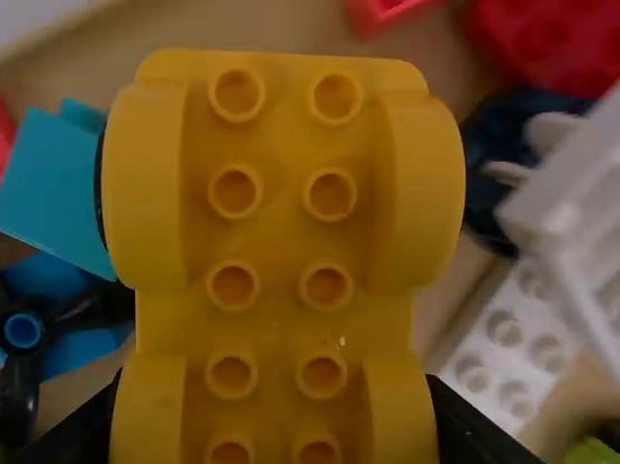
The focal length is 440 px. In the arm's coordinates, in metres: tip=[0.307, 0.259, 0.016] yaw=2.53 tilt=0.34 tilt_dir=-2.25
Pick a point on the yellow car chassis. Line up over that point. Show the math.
Yellow car chassis: at (279, 243)
Going straight down, the gripper lands at: (271, 404)
Gap right in the picture ≈ 0.001 m
Gap up in the picture ≈ 0.037 m
Picture right, in the arm's axes = (cos(yaw), sin(yaw)) = (cos(2.53), sin(2.53)) = (-0.819, 0.574)
Picture up, in the arm's axes = (-sin(yaw), cos(yaw)) = (-0.574, -0.819)
Move = gap right × picture right + gap up × picture up = 0.001 × (-0.819, 0.574) + 0.037 × (-0.574, -0.819) = (-0.022, -0.030) m
Target = tip + move = (0.307, 0.259) + (-0.022, -0.030) = (0.285, 0.229) m
Length of the move = √((-0.022)² + (-0.030)²) = 0.037 m
Lined up before the move (within 0.02 m)? 0.037 ≥ 0.02, so no
